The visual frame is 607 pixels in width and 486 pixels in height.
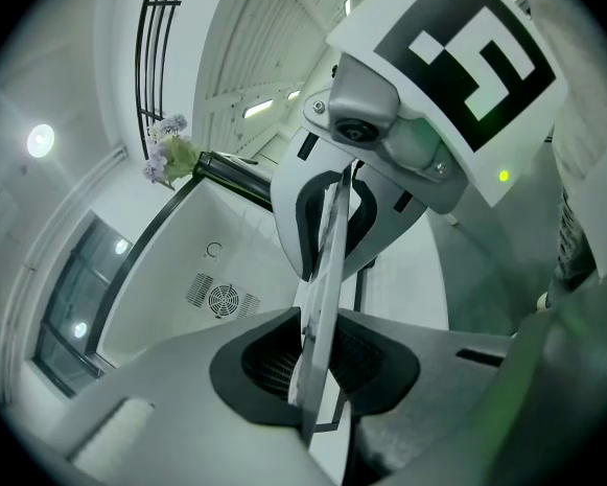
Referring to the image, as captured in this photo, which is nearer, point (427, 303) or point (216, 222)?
point (427, 303)

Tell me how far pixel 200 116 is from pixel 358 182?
2.586 metres

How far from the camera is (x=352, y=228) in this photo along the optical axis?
111 millimetres

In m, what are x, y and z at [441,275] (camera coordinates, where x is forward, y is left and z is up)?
(0.237, -0.259, -0.065)

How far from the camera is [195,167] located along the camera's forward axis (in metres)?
0.272

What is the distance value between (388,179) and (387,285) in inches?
12.51

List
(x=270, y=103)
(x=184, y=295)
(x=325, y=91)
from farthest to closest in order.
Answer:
1. (x=270, y=103)
2. (x=184, y=295)
3. (x=325, y=91)

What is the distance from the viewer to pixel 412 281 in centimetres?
28.6

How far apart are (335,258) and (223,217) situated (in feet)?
1.267

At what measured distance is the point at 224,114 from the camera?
207.2 cm

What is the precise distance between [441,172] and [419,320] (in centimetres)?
27.9

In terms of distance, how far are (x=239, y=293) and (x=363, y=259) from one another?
1.367ft

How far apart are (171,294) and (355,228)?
1.572 ft

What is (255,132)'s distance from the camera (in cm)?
364.8

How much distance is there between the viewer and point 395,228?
0.102 meters

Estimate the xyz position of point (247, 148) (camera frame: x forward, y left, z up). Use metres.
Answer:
(3.890, 1.617, 2.625)

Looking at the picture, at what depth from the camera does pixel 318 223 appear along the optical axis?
0.419 ft

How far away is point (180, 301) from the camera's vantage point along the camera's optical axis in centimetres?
35.4

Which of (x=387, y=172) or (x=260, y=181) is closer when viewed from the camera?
(x=387, y=172)

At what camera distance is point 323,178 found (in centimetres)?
9.8

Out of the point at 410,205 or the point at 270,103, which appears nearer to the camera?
the point at 410,205

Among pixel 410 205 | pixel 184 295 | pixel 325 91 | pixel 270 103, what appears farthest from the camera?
pixel 270 103

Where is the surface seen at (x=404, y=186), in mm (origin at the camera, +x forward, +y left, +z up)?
(88, -66, 37)
